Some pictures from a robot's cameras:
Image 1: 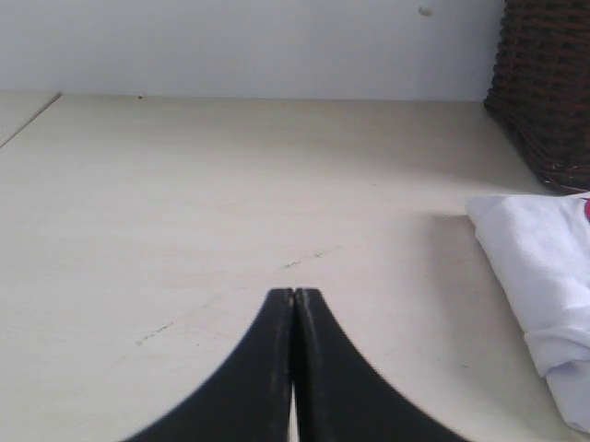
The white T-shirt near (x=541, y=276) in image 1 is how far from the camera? 31.1cm
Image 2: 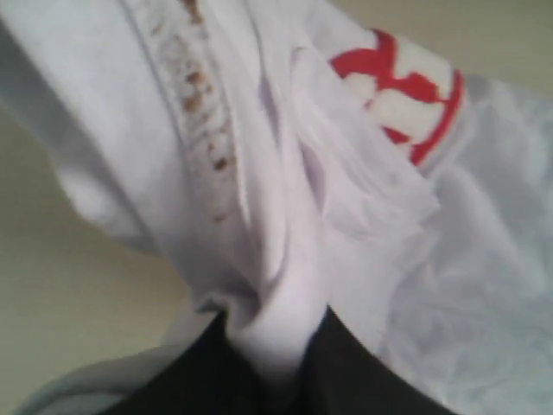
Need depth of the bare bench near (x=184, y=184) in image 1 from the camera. 48.7cm
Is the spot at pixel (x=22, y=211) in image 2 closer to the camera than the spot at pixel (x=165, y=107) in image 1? yes
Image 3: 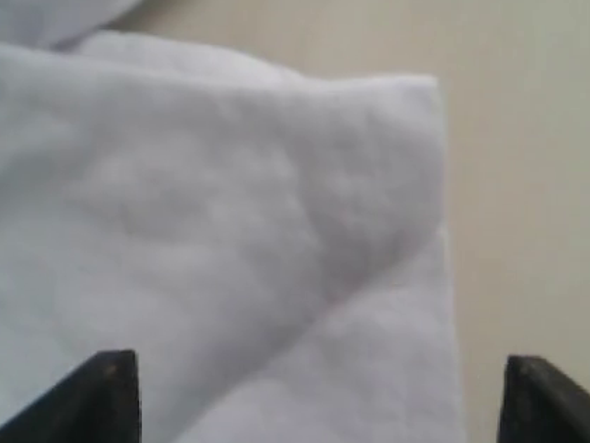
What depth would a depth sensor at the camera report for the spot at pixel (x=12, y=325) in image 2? 31.1cm
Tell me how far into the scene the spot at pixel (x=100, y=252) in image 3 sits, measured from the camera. 17.3cm
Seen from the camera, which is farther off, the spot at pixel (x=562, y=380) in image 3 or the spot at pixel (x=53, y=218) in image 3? the spot at pixel (x=53, y=218) in image 3
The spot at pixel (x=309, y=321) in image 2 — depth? 8.8cm
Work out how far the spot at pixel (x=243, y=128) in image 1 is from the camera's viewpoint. 59.9cm
